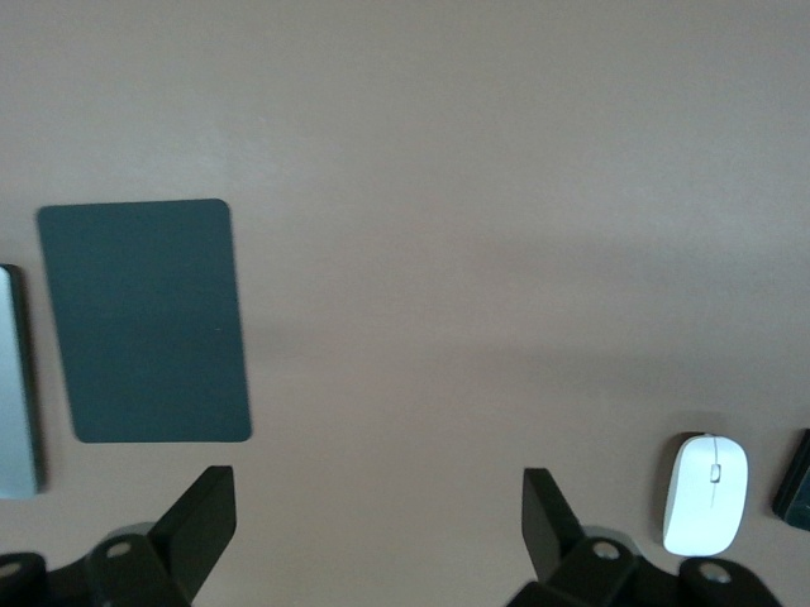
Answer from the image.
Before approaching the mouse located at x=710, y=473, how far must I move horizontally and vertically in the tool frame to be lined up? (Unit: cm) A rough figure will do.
It's 26 cm right and 9 cm down in the gripper's frame.

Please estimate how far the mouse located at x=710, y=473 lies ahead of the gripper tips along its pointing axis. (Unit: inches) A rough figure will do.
Estimated 9 in.

